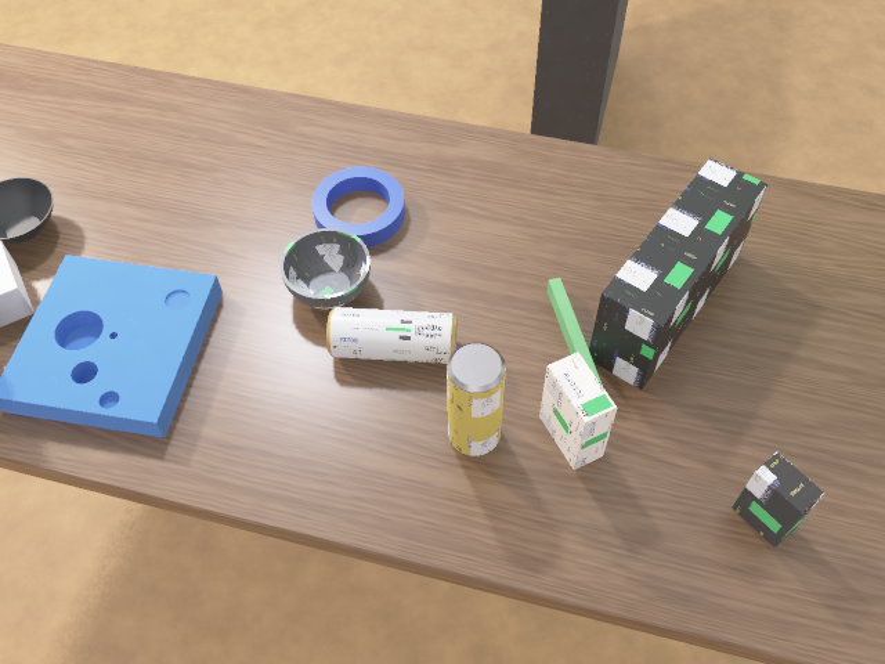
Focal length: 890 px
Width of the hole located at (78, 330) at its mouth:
51 mm
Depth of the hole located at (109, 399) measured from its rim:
10 mm
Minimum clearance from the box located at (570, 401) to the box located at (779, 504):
131 mm
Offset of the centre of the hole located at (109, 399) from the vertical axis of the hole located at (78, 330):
100 mm
